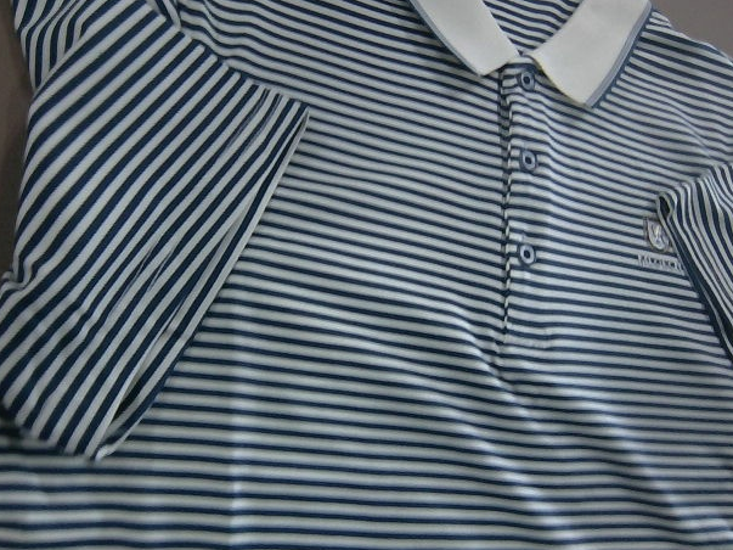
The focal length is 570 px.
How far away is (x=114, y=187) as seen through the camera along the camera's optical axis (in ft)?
0.694

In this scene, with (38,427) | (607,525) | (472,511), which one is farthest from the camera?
(607,525)

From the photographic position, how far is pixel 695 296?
12.79 inches

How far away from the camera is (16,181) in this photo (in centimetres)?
21.1

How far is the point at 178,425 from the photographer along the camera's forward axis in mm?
211

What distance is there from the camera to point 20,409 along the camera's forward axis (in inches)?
7.35

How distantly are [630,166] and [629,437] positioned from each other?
0.151 meters

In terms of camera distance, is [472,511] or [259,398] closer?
[259,398]

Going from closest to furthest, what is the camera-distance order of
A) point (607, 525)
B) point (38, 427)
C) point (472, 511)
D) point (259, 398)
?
point (38, 427) < point (259, 398) < point (472, 511) < point (607, 525)

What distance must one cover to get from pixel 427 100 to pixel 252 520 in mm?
207

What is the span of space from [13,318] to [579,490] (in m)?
0.248

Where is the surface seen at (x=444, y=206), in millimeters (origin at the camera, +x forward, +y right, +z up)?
(273, 38, 33)

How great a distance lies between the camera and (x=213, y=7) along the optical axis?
0.253 meters

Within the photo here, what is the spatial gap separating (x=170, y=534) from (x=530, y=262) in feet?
0.653

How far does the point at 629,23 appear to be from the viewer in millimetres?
338

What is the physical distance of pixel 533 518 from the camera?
0.836 feet

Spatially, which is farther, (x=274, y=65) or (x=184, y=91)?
(x=274, y=65)

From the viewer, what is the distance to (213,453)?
213 mm

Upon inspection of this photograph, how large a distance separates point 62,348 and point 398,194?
15.3 centimetres

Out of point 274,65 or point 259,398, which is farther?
point 274,65

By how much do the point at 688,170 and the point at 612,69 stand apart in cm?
7.9

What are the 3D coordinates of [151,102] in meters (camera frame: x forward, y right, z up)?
(0.225, -0.086, 0.069)

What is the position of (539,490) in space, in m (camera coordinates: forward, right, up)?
(0.259, 0.079, -0.099)
